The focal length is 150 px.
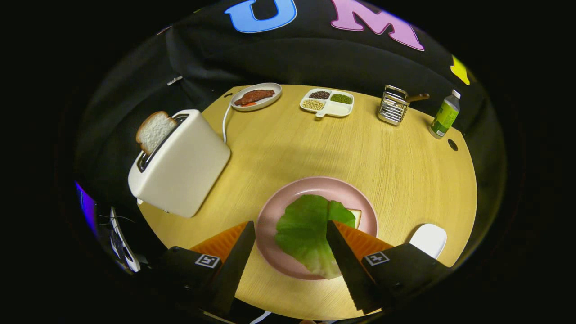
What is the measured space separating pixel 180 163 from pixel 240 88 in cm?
62.5

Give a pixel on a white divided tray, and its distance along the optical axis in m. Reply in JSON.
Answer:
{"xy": [335, 110], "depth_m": 0.379}

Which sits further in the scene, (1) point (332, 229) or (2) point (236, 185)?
(2) point (236, 185)

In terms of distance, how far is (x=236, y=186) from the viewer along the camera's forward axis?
0.304 meters

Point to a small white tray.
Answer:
[429,239]

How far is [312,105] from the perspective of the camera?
401mm

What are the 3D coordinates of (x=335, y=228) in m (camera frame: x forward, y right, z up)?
(0.128, 0.042, -0.067)

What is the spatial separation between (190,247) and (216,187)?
0.187 m

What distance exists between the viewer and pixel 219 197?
294 millimetres

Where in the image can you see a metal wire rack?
(392, 108)

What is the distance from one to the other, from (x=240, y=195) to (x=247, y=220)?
0.214 ft

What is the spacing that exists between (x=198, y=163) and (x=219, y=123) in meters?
0.278

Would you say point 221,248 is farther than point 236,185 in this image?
No

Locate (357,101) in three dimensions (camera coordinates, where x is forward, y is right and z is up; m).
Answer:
(0.420, 0.221, 0.260)

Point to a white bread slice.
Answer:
[154, 131]

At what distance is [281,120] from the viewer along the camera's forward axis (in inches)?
15.92

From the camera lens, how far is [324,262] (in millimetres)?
169

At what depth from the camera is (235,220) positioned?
26.1 cm

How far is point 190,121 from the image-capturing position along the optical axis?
0.677ft

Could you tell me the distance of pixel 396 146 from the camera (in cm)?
30.1

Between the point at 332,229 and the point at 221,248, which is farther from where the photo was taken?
the point at 332,229

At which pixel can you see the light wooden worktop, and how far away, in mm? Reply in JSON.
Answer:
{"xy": [396, 167], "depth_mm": 271}

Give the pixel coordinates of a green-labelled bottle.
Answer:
(444, 116)
